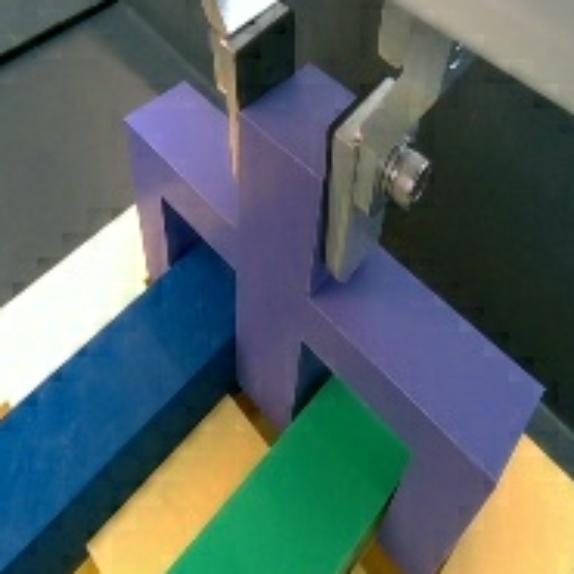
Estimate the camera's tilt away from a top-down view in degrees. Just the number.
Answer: 38
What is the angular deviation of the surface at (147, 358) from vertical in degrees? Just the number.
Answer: 89
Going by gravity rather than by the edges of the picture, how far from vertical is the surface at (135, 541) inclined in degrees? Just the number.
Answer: 87
